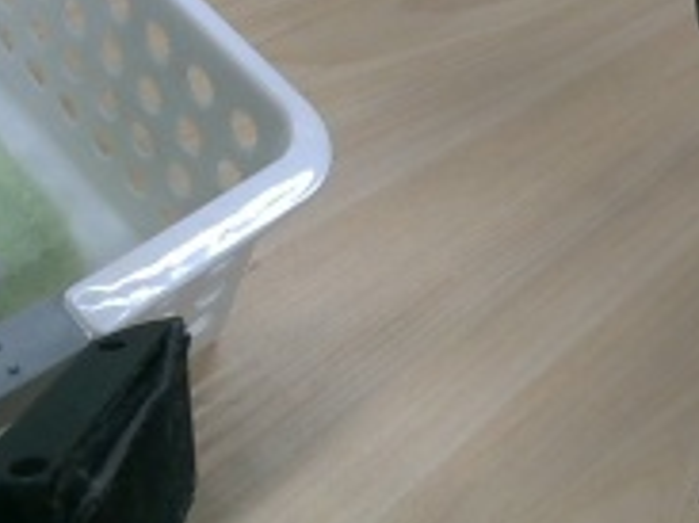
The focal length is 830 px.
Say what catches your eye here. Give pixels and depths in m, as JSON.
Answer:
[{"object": "basket", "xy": [215, 97], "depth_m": 0.185}]

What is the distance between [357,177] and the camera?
0.282m

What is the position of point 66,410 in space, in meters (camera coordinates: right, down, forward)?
(-0.025, 0.013, 0.073)

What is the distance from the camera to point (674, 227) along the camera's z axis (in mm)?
313

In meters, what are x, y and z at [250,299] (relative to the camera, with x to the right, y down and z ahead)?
(-0.028, 0.011, 0.242)

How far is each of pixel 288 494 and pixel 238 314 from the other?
0.178 feet

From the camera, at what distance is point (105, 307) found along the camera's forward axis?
0.444 feet

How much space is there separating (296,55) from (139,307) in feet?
0.624

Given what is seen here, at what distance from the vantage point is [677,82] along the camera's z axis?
14.58 inches

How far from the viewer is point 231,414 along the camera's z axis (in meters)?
0.220

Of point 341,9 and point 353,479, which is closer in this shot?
point 353,479

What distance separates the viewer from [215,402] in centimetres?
22.1

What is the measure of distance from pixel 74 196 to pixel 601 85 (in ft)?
0.731

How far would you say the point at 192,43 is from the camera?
0.183 meters

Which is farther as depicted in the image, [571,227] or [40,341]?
[571,227]

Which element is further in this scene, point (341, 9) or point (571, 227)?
point (341, 9)

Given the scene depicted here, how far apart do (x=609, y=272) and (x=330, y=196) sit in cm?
10.2

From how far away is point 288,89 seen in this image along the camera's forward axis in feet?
0.570
